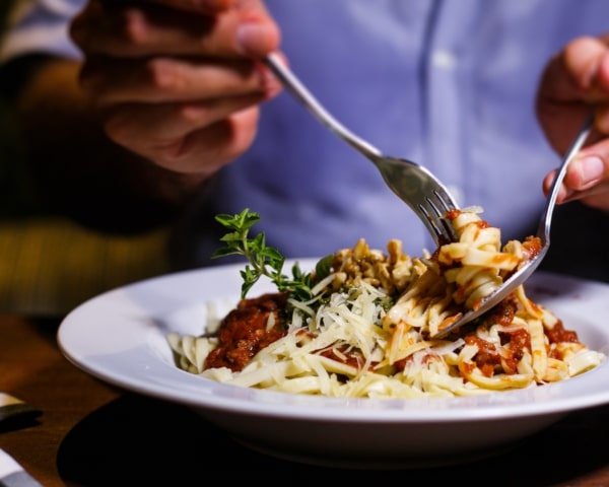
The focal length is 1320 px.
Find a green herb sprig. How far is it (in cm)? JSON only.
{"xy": [264, 258], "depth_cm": 60.7}
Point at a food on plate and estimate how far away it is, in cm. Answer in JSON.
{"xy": [384, 320], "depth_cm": 55.0}
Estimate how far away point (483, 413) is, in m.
0.46
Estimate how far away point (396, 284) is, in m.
0.59
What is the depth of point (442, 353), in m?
0.54
